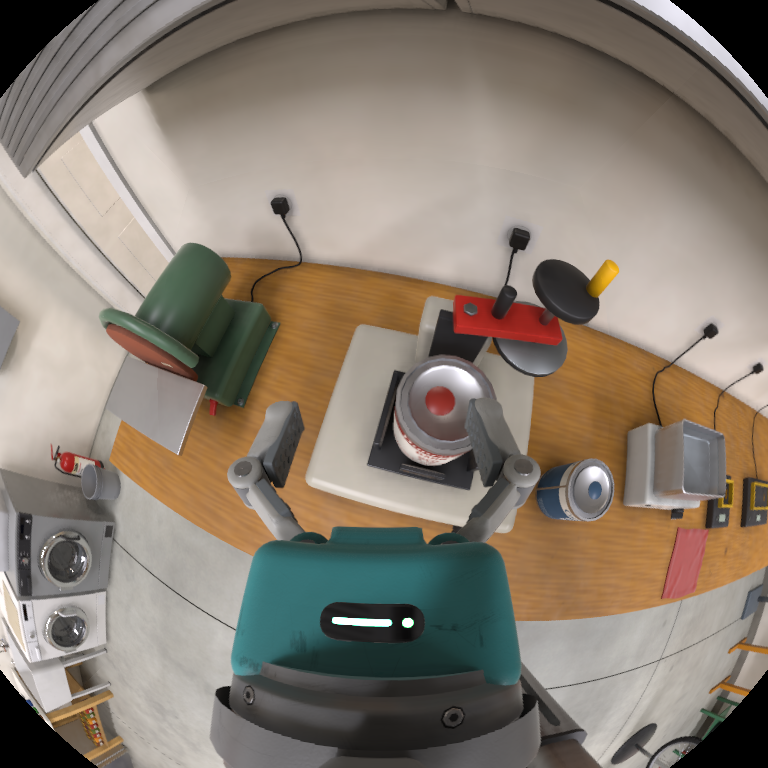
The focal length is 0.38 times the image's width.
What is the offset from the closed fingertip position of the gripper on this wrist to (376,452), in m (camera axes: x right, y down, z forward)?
(-0.010, 0.083, 0.274)

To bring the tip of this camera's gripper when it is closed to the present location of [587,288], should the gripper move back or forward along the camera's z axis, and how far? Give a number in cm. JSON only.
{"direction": "forward", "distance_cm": 9.3}

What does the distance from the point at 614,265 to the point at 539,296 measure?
79 millimetres

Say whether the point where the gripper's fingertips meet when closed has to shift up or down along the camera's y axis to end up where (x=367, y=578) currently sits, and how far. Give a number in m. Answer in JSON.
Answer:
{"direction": "down", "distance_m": 0.026}

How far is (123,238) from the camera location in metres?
1.199

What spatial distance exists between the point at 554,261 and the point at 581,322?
6.7 centimetres

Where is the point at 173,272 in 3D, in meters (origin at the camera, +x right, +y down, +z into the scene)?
(-0.388, -0.206, 0.405)

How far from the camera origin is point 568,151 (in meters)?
0.280

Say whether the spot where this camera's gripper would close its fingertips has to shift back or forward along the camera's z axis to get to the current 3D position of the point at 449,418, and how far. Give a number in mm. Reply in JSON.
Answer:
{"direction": "forward", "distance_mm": 167}

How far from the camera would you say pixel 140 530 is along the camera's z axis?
1236 mm

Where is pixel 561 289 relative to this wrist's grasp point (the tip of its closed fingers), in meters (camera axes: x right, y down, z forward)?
(0.159, -0.097, 0.095)

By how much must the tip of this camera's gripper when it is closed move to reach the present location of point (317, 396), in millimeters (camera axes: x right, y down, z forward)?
(-136, 14, 462)

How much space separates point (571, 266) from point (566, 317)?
0.067 meters

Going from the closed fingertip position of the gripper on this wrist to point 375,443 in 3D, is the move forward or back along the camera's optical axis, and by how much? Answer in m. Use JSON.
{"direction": "forward", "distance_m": 0.229}

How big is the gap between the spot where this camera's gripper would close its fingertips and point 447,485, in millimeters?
299

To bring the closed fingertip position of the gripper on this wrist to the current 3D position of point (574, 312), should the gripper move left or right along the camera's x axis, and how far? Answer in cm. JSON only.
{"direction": "right", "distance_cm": 16.4}

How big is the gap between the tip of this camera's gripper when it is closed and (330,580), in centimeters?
7.8

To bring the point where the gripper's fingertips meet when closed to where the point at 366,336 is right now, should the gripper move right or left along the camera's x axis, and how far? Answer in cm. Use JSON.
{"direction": "left", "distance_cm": 3.1}

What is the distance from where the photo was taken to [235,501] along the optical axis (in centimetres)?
50.3

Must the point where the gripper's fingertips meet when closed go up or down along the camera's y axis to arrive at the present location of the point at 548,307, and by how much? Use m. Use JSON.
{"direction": "up", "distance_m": 0.079}
